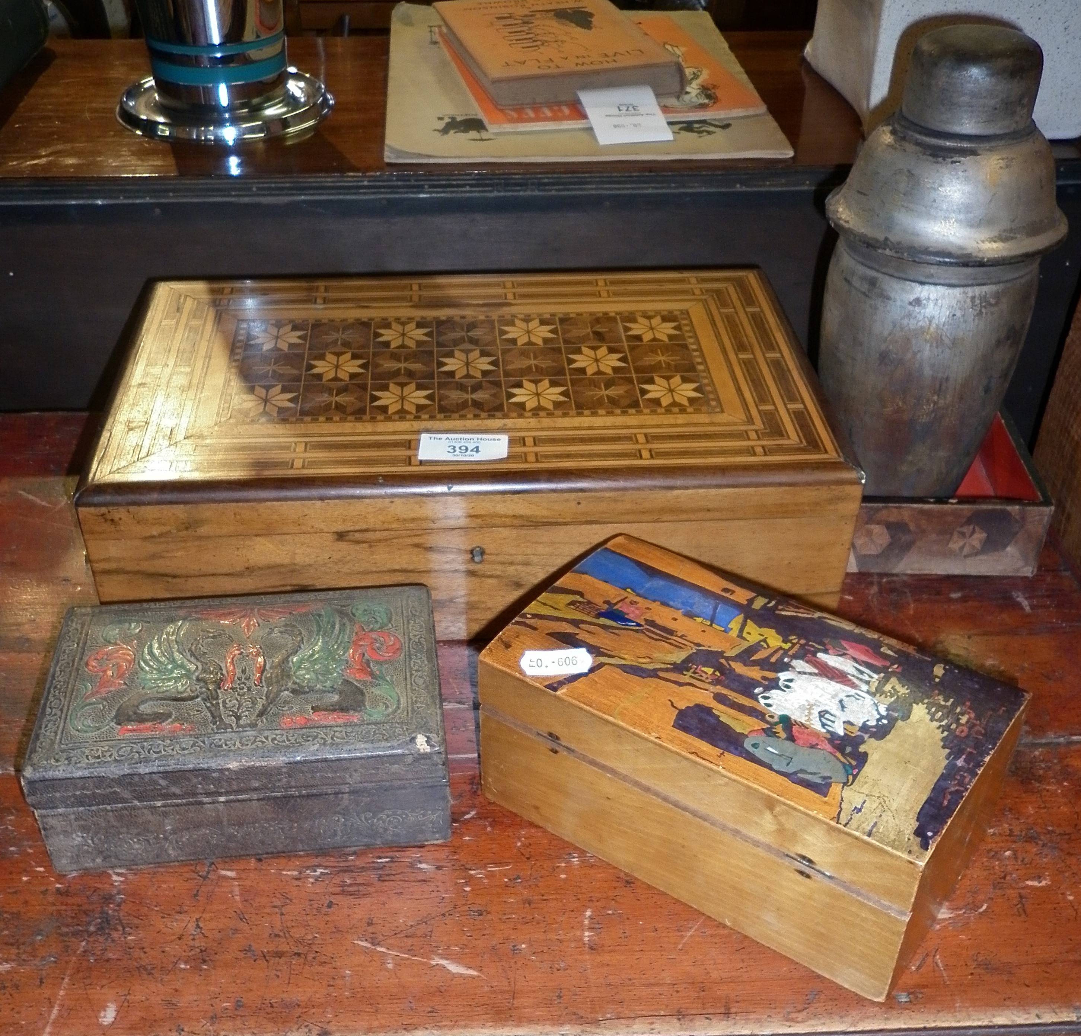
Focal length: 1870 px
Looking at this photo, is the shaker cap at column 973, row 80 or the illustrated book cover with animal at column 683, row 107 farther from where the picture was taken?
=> illustrated book cover with animal
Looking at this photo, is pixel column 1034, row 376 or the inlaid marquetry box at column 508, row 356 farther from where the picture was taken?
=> pixel column 1034, row 376
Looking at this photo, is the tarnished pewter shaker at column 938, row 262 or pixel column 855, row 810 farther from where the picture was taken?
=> tarnished pewter shaker at column 938, row 262
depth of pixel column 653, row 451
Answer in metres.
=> 0.823
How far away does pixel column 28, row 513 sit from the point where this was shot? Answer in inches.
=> 37.3
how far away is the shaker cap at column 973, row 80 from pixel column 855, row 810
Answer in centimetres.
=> 32.0
